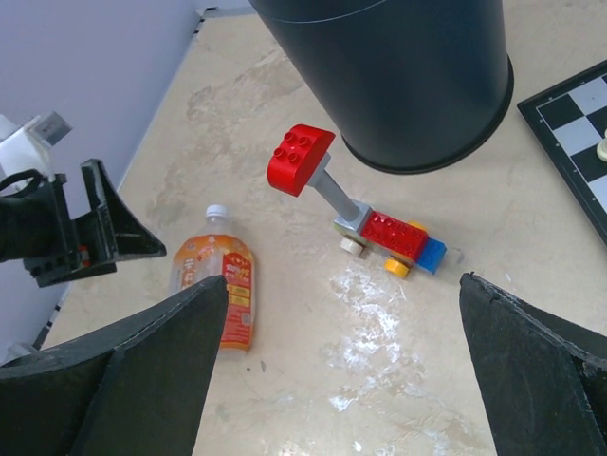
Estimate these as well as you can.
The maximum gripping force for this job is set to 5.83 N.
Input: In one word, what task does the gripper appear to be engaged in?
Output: Grasping
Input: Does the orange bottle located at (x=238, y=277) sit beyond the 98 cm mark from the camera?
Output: nope
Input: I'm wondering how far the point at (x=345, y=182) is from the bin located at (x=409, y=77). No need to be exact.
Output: 21 cm
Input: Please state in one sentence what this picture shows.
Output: The picture shows a gripper's view of a beige surface holding an orange bottle, a toy made of building bricks, a dark cylindrical container and part of a black-and-white checkered board.
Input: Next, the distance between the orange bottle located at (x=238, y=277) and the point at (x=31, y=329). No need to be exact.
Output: 49 cm
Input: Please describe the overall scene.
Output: Two dark gripper fingers extend over a beige surface on which a toy built from red, grey, blue and yellow bricks stands near a dark cylindrical container. An orange bottle with a white cap lies to the left, and part of a checkered board is visible on the right. A black mechanical gripper also reaches in from the left side.
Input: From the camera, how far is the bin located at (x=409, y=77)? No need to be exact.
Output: 36 cm
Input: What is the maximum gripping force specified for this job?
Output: The maximum gripping force is 5.83 N.
